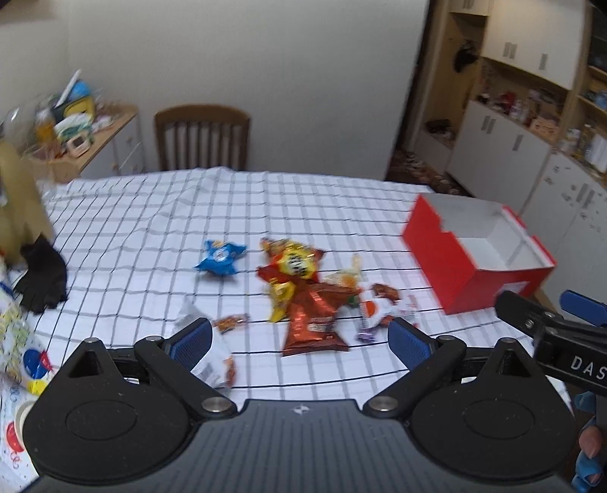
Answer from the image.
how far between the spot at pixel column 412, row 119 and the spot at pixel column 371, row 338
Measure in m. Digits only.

3.174

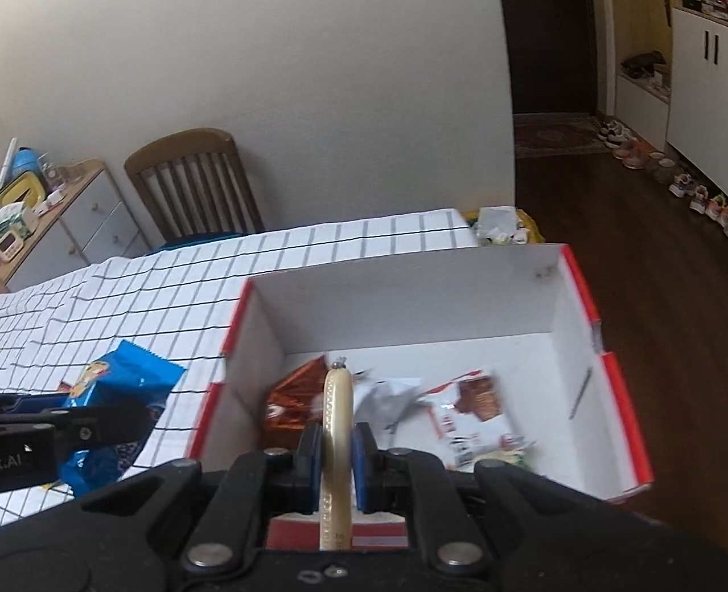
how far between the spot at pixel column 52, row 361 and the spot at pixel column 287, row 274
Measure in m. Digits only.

0.448

